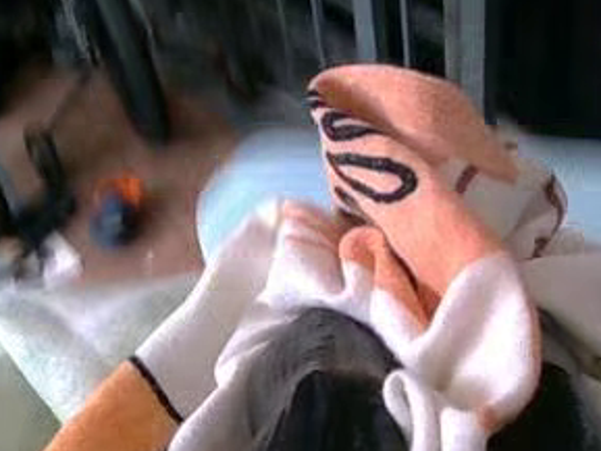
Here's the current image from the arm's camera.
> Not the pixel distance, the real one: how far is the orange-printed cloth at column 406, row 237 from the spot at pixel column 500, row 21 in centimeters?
97.3 cm
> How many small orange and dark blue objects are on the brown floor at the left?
One
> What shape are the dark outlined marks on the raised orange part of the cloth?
Long, rounded loops
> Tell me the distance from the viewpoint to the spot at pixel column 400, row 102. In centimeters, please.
10.4 cm
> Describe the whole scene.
A crumpled white and orange cloth item with black markings fills the middle of the view, with dark gripper parts at the bottom edge. It is above a pale, light-coloured surface. Behind it are a brown floor with some blurry items on it and a dark background with upright bars.
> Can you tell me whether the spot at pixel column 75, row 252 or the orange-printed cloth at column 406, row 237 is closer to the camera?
the orange-printed cloth at column 406, row 237
